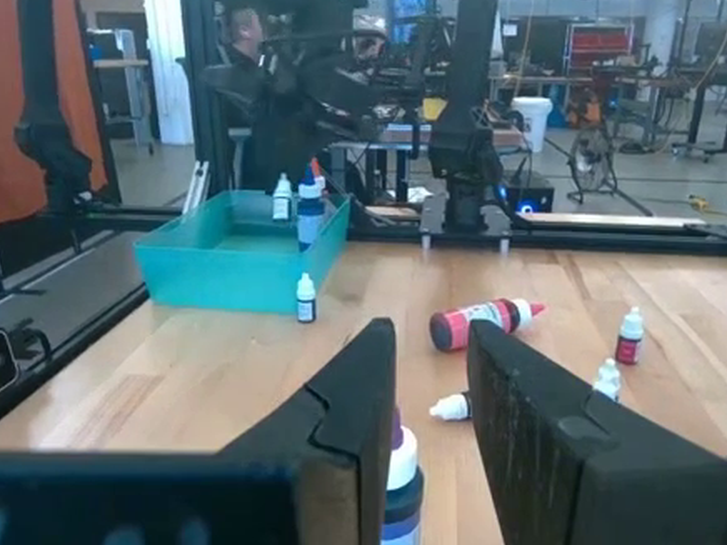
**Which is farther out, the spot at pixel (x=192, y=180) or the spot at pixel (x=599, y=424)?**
the spot at pixel (x=192, y=180)

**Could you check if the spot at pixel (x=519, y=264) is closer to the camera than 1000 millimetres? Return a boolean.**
true

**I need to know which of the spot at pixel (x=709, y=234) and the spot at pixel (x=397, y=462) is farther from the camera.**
the spot at pixel (x=709, y=234)

